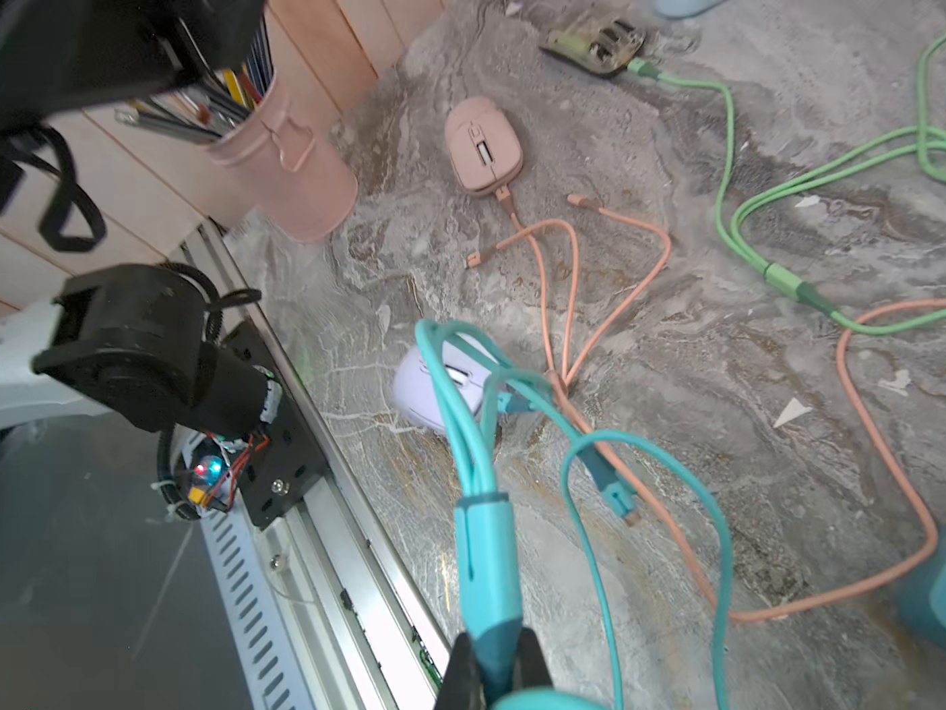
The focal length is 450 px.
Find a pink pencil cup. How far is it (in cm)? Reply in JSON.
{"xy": [289, 176], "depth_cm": 40.3}
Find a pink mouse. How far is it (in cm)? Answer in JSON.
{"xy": [481, 150], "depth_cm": 37.5}
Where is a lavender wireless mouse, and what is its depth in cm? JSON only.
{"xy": [420, 392], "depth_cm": 29.8}
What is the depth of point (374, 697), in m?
0.270
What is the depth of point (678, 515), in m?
0.245
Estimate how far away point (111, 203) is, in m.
0.512
